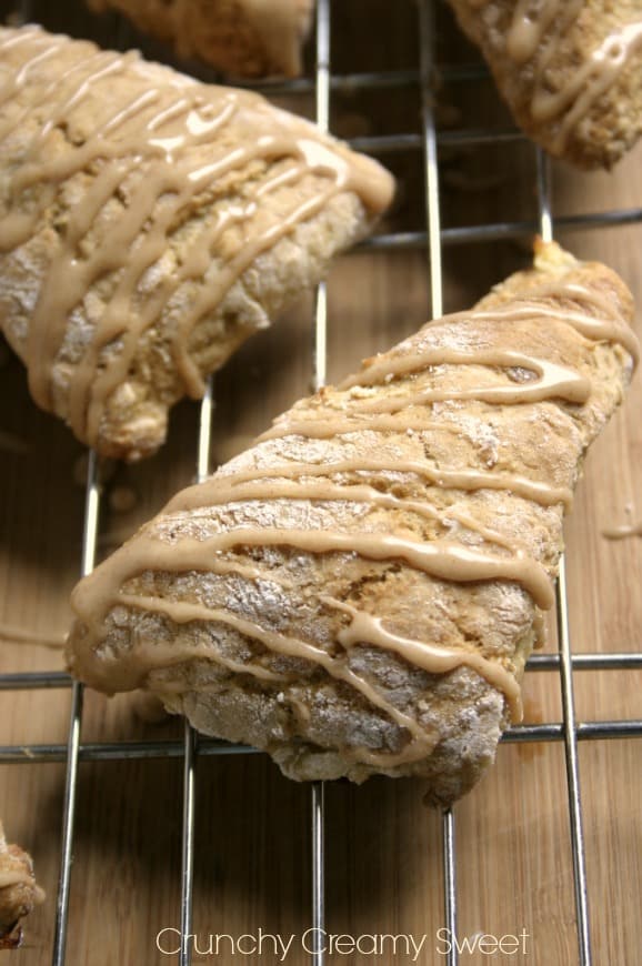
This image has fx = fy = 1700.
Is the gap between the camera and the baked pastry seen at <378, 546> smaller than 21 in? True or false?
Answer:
True
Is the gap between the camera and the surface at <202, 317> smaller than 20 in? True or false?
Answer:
True
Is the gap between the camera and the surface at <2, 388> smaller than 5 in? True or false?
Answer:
False
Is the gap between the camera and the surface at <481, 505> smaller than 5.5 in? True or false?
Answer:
False
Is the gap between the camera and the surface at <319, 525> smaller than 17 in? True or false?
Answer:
True
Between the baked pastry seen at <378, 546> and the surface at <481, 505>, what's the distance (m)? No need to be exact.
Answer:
0.02 m
